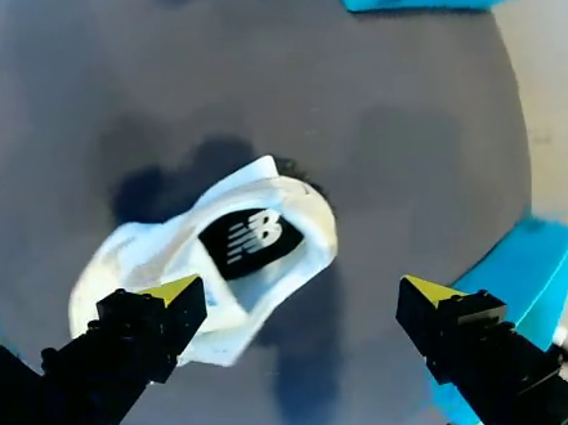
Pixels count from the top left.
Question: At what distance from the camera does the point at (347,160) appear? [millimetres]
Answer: 273 millimetres

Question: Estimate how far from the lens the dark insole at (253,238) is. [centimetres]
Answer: 22.6 centimetres

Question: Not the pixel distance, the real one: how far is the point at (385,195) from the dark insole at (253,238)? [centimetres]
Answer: 16.1 centimetres

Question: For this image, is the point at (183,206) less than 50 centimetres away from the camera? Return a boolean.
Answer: true

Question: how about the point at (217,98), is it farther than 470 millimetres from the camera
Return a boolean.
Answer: false

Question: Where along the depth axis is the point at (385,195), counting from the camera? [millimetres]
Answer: 293 millimetres

